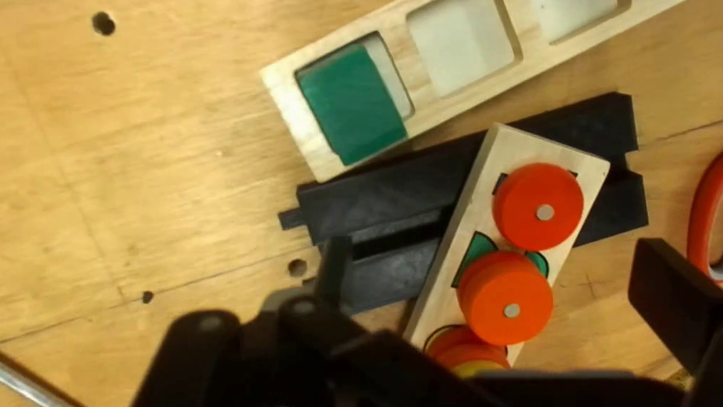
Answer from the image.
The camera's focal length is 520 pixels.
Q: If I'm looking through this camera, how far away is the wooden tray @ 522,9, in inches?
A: It's about 8.4 in away.
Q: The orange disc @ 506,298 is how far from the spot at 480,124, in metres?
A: The distance is about 0.080 m.
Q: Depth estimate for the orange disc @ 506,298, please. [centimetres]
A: The orange disc @ 506,298 sits about 21.0 cm away.
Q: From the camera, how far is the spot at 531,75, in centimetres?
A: The camera is 21.9 cm from the spot at 531,75.
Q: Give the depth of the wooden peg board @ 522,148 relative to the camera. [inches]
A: It's about 8.2 in away.
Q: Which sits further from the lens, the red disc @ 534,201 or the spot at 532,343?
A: I'd go with the spot at 532,343.
